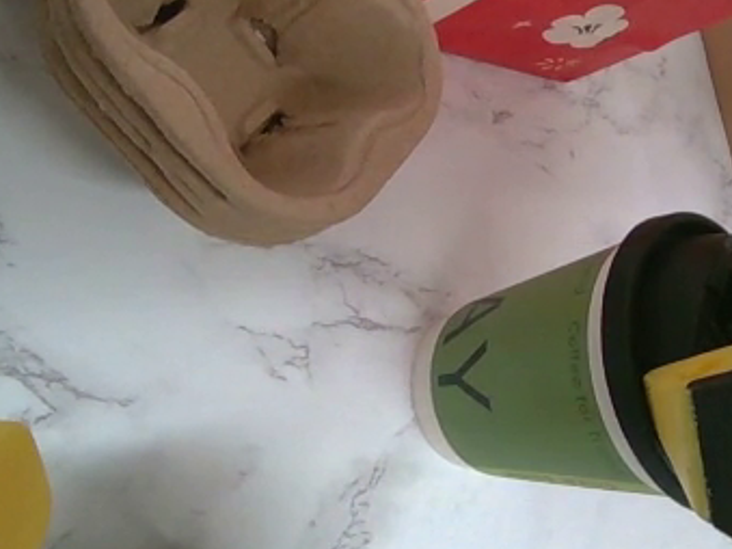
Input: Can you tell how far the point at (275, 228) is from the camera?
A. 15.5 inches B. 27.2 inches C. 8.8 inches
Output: C
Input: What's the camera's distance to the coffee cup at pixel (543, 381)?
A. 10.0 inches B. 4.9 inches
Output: A
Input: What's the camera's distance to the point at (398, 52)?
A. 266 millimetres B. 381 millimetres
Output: A
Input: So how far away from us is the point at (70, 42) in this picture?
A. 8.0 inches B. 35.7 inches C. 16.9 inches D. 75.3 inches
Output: A
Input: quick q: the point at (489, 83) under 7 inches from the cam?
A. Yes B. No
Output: B
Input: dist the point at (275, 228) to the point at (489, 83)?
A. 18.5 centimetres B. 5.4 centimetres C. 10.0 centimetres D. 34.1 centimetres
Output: A
